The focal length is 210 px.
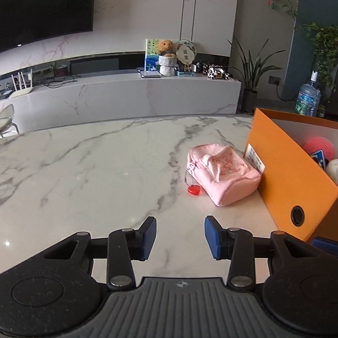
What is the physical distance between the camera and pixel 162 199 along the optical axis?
1.010 ft

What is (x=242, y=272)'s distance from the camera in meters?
0.063

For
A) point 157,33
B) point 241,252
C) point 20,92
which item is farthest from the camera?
point 157,33

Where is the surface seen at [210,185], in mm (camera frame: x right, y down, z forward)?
(60, 23, 291)

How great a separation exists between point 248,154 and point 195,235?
192mm

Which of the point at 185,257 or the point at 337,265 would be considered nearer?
the point at 337,265

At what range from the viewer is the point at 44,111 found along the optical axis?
132.7 cm

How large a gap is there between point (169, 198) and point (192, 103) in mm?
1445

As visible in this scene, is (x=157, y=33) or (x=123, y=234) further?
(x=157, y=33)

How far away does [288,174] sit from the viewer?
242 millimetres

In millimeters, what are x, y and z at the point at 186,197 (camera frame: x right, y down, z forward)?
(27, 44, 313)

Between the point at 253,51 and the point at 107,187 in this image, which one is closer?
the point at 107,187

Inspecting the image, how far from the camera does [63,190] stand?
30.9 cm

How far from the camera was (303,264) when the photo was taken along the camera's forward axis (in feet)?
0.190

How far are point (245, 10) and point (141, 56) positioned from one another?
111.0 cm

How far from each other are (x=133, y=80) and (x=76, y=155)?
118.4 centimetres

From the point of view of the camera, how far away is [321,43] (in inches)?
61.05

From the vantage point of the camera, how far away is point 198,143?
45.0 centimetres

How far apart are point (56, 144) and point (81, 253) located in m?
0.422

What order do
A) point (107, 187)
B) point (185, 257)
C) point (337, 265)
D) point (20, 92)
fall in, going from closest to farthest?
1. point (337, 265)
2. point (185, 257)
3. point (107, 187)
4. point (20, 92)

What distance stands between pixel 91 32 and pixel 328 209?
1.783 metres

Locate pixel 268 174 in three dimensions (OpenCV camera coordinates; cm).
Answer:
(15.4, 0.9, 29.5)

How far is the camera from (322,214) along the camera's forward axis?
0.175m
